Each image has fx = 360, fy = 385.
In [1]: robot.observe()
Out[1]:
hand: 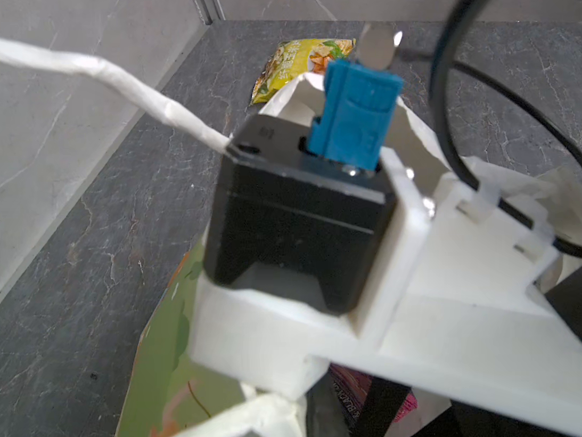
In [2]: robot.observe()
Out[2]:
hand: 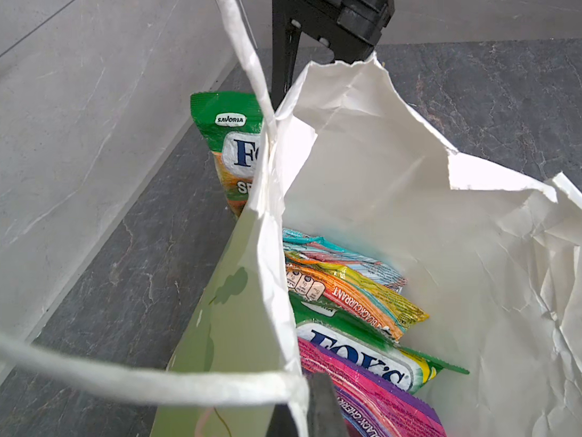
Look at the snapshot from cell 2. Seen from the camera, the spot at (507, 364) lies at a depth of 212 mm.
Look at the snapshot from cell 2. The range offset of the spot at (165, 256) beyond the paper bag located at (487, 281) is 260 mm.
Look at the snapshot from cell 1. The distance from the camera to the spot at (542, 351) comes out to 72 mm.
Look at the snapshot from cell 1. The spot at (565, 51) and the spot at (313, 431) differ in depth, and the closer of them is the spot at (313, 431).
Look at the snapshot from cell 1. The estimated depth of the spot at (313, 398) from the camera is 83 mm.
